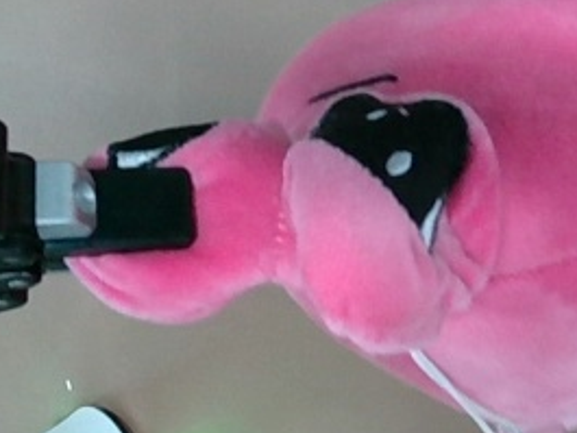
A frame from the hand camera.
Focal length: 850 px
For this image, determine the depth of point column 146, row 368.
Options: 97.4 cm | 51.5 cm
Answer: 97.4 cm
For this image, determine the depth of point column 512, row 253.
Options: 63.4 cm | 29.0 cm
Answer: 29.0 cm
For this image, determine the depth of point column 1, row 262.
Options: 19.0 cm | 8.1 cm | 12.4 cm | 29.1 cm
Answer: 29.1 cm
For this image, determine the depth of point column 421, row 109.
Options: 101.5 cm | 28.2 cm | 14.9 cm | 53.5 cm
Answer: 28.2 cm
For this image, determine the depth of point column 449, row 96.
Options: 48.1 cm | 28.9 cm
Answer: 28.9 cm
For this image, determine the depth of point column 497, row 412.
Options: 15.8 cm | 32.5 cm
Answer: 32.5 cm
